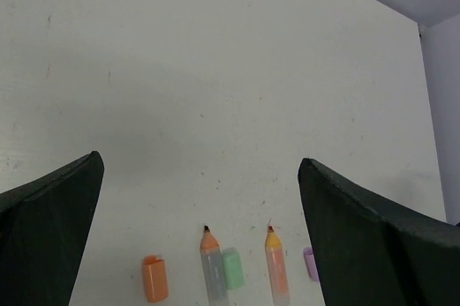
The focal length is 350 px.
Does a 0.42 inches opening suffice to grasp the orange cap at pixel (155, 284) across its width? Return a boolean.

False

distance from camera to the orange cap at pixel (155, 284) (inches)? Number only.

14.2

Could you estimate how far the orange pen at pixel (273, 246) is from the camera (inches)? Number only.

18.2

